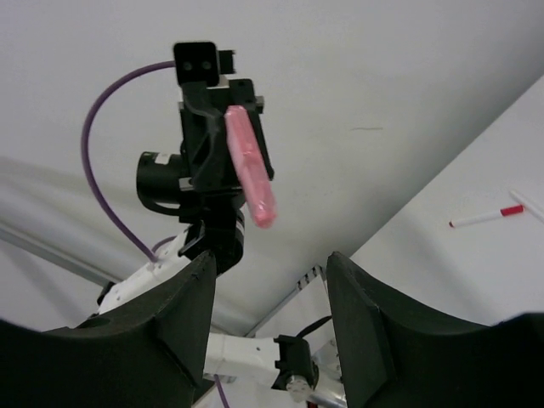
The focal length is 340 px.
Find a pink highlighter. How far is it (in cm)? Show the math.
Position in the image: (248, 161)
Edge pixels: (235, 171), (264, 161)
Size in pixels = sqrt((264 - 235)^2 + (171 - 161)^2) = 31 px
True size ≈ 1.6 cm
Depth = focal length * true size / size in pixels = 340 * 1.6 / 31 = 17.5 cm
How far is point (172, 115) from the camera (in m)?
0.702
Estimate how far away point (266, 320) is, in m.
0.968
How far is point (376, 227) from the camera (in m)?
0.906
